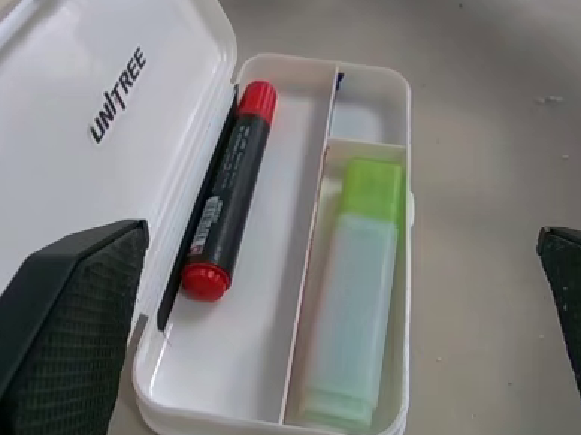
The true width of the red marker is 0.017 m.
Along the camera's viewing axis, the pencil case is 0.182 m out.
